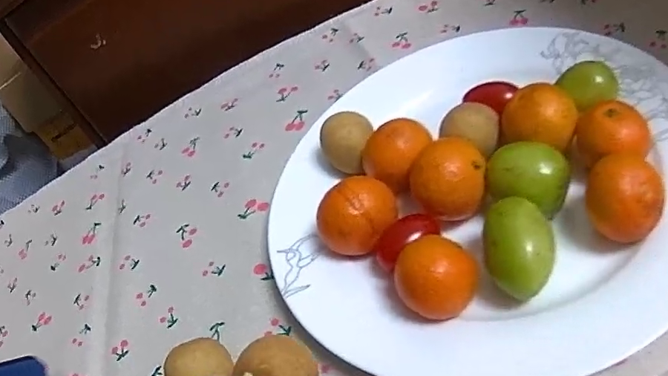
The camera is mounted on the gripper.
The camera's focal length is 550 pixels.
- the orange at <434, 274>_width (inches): 1
